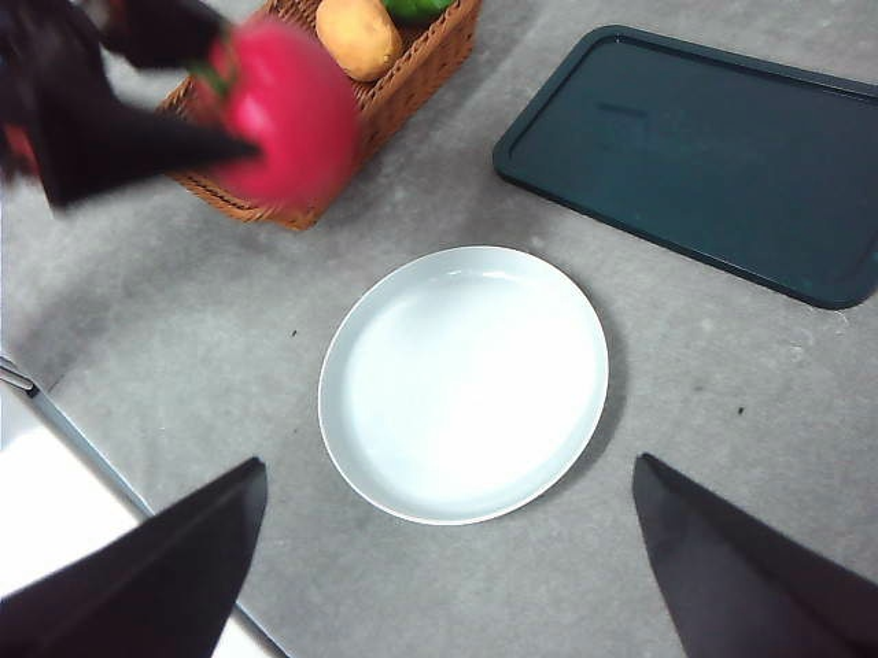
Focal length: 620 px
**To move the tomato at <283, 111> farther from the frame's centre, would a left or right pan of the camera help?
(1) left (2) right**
2

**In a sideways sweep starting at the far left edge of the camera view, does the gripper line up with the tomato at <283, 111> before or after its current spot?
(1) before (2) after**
1

